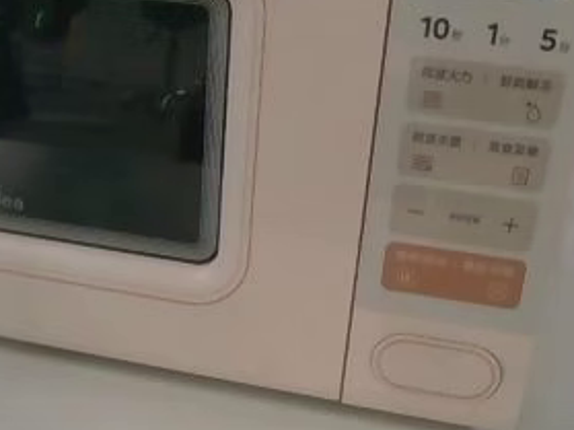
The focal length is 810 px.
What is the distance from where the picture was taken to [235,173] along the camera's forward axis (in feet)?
1.17

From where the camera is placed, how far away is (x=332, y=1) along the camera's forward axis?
0.32 meters

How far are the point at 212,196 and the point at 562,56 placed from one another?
6.17 inches

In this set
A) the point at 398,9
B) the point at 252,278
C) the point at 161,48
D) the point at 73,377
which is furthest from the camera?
the point at 73,377

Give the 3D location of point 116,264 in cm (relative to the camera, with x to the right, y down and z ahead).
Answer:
(-8.2, 2.4, 38.5)

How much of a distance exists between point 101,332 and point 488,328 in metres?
0.18

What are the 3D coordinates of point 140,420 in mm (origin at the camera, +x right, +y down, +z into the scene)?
(-69, 97, 379)

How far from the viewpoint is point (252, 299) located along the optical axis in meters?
0.38

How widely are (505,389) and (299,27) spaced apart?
18.3 cm

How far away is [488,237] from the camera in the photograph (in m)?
0.34

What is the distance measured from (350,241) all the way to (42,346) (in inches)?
7.23

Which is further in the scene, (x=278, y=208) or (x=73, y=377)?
(x=73, y=377)

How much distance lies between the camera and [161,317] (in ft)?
1.28

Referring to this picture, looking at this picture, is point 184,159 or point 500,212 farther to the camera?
point 184,159

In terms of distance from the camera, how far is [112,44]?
1.143ft

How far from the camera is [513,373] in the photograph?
14.21 inches

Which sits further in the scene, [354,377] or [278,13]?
[354,377]

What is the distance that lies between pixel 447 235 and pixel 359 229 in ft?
0.12

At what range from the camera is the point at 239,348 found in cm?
38.6

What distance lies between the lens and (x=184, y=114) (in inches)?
13.95

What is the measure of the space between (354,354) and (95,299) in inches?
5.04

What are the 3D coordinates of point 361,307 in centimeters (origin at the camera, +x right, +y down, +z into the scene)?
(3.3, 4.1, 36.4)

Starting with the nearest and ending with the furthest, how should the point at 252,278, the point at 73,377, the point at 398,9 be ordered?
1. the point at 398,9
2. the point at 252,278
3. the point at 73,377
